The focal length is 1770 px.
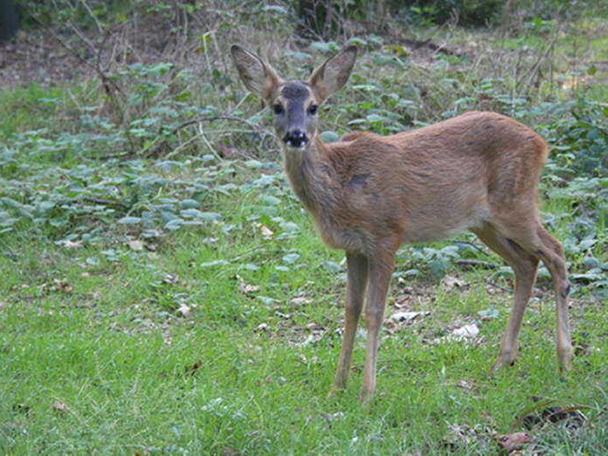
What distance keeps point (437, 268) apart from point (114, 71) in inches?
323

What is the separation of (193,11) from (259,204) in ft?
16.7

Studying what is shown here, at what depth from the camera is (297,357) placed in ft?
30.2

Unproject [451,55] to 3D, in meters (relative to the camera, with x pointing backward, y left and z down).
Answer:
(-17.78, -1.49, -1.74)

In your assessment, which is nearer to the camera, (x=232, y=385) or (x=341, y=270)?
(x=232, y=385)

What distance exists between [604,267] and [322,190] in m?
2.69

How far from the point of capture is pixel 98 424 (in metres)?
7.42

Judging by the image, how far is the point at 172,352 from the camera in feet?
29.9

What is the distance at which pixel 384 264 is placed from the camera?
27.8 feet

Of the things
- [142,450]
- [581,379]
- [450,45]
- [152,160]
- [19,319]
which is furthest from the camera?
[450,45]

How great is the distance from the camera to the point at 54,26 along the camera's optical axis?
1089 inches

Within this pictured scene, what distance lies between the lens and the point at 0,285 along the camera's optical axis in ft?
38.1

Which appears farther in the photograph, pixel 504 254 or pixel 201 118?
pixel 201 118

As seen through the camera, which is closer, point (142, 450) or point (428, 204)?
point (142, 450)

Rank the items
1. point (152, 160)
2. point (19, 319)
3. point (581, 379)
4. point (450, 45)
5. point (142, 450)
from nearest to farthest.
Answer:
1. point (142, 450)
2. point (581, 379)
3. point (19, 319)
4. point (152, 160)
5. point (450, 45)

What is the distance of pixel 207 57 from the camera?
55.0ft

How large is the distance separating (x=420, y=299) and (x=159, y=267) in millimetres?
1923

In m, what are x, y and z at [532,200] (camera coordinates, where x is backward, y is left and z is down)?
(-9.26, -1.20, -0.14)

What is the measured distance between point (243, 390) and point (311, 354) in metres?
1.13

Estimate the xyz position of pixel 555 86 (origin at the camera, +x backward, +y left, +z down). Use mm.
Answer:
(-15899, -2264, -1273)

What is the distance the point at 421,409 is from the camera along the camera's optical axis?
7.72 m

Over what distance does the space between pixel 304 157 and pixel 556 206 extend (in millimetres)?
4230

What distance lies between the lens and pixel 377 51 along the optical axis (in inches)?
656
